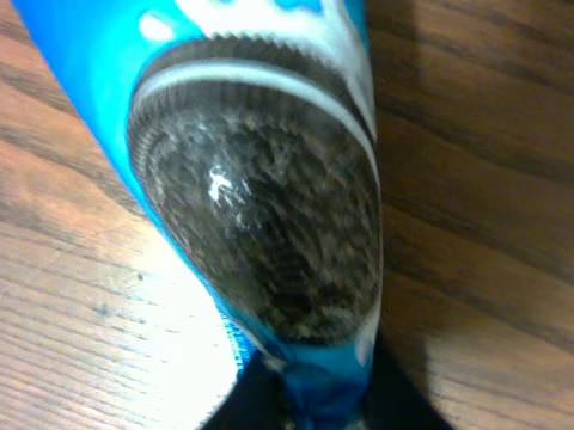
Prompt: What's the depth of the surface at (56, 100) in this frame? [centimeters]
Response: 9.4

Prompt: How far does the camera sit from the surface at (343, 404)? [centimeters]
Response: 7.0

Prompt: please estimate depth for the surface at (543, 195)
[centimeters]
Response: 7.9

